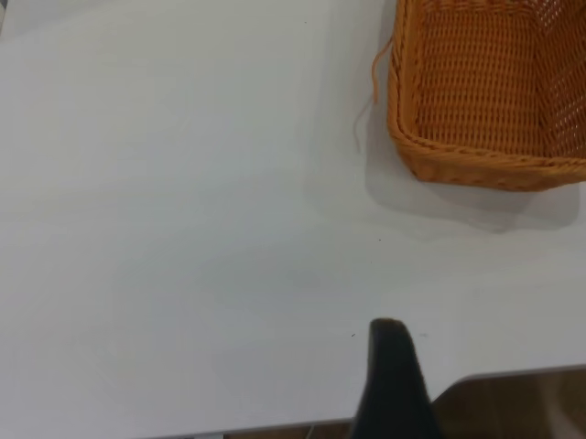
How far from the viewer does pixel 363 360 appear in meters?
0.475

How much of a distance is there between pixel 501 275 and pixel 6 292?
0.443 meters

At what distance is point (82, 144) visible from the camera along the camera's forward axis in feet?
1.897

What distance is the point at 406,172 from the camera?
22.15 inches

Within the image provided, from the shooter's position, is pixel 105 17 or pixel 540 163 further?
pixel 105 17

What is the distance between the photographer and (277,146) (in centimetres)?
57.7

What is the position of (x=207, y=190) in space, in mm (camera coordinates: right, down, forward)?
(-91, -35, 552)

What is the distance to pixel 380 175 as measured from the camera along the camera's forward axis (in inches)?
22.08

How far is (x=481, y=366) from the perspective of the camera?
0.473 metres

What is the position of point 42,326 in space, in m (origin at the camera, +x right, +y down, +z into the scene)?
(-0.222, 0.087, 0.490)

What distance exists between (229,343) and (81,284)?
0.478 feet

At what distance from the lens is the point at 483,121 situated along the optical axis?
1.892 ft

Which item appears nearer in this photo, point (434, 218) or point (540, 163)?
point (540, 163)

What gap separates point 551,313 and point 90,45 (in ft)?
1.826

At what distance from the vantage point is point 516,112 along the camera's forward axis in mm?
580

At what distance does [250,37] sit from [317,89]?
0.106 metres

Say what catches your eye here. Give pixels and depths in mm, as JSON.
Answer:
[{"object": "brown basket", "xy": [485, 91], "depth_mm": 593}]

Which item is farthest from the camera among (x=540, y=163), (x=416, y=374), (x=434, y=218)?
(x=434, y=218)
